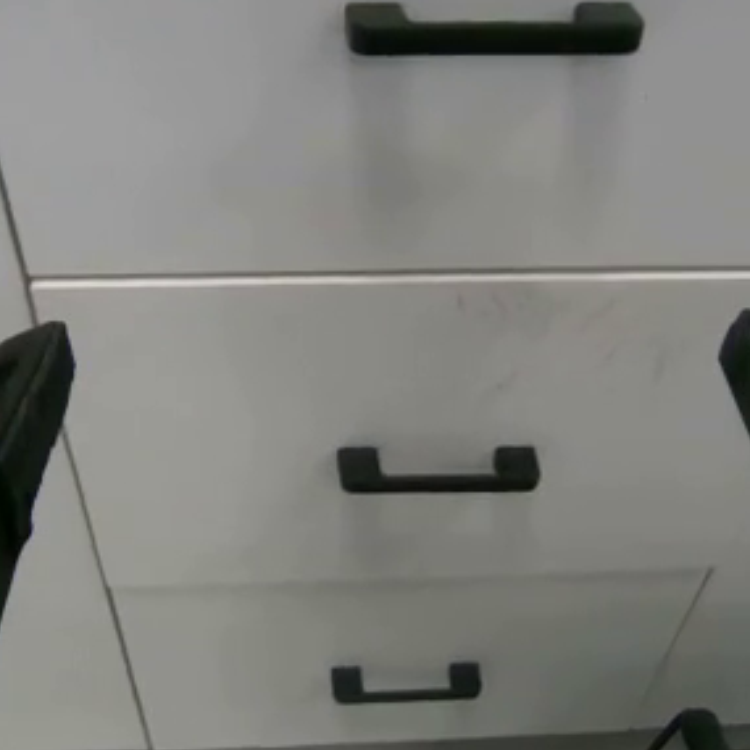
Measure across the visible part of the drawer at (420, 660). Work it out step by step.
True size ≈ 33.9 cm
Edge pixels: (135, 670), (663, 653)
Size in pixels = sqrt((663 - 135)^2 + (670 - 653)^2) = 528 px
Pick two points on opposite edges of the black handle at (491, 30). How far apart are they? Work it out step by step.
True size ≈ 9.8 cm
Edge pixels: (348, 30), (643, 30)
Size in pixels = 643 - 348 = 295 px
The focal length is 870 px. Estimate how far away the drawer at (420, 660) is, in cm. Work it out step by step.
Distance from the camera = focal length * true size / size in pixels = 870 * 33.9 / 528 = 55.9 cm
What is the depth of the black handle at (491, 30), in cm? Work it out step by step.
Distance from the camera = focal length * true size / size in pixels = 870 * 9.8 / 295 = 28.9 cm
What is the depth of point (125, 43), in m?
0.287
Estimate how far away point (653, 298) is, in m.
0.378
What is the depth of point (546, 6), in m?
0.293
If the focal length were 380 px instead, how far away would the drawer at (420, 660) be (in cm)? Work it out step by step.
Distance from the camera = focal length * true size / size in pixels = 380 * 33.9 / 528 = 24.4 cm
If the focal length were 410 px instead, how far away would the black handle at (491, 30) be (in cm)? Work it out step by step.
Distance from the camera = focal length * true size / size in pixels = 410 * 9.8 / 295 = 13.6 cm
